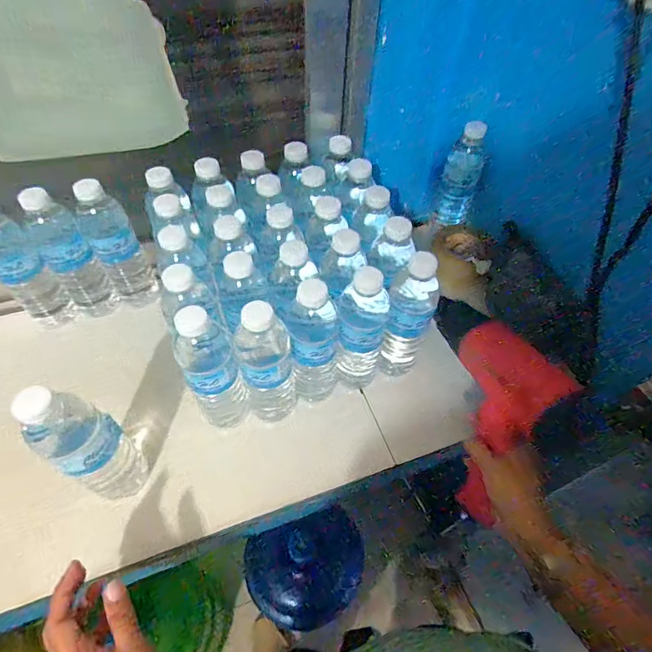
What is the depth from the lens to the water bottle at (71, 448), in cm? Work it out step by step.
Opposite edges: (12, 401), (146, 479)
Actual size across the view ~ 15.9 cm
Size in pixels = sqrt((146 - 12)**2 + (479 - 401)**2) = 155 px
Focal length ~ 410 px
Distance from the camera = focal length * actual size / size in pixels = 410 * 15.9 / 155 = 42.1 cm
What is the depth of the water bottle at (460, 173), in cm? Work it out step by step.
Opposite edges: (479, 120), (443, 226)
Actual size across the view ~ 18.3 cm
Size in pixels = sqrt((479 - 443)**2 + (226 - 120)**2) = 112 px
Distance from the camera = focal length * actual size / size in pixels = 410 * 18.3 / 112 = 67.0 cm
